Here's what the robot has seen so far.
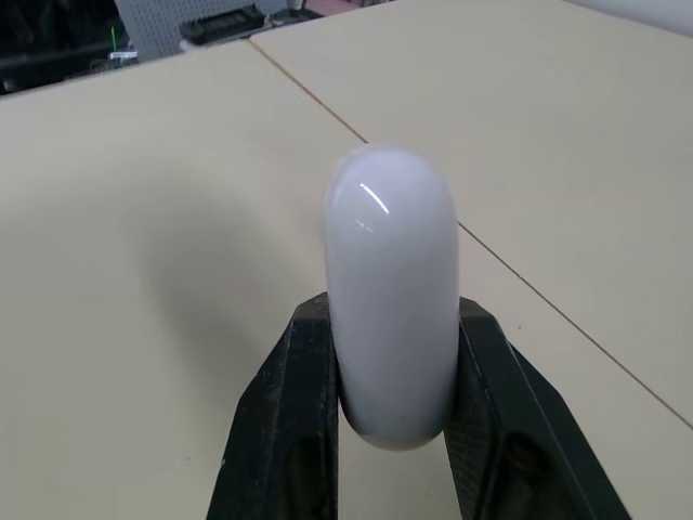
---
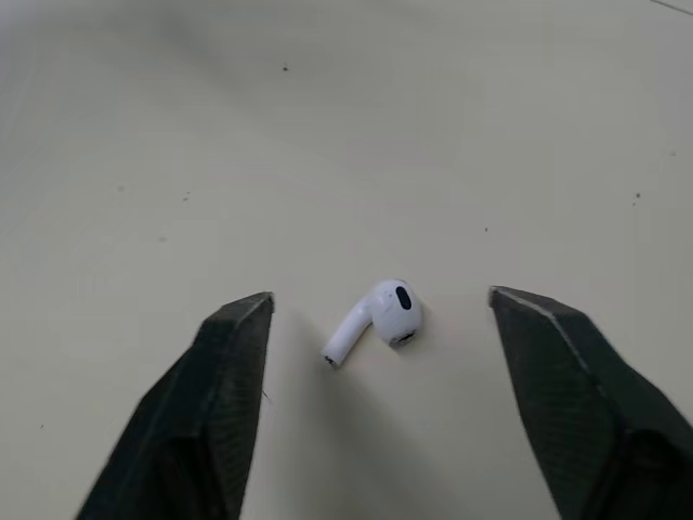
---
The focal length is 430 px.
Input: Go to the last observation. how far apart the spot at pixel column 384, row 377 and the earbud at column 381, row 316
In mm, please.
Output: 16
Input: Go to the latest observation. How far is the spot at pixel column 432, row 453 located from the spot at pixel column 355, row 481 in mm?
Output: 19
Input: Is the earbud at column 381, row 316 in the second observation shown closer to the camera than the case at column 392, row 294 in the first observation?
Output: No.
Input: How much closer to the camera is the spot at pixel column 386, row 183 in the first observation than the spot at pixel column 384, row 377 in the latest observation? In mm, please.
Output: 45
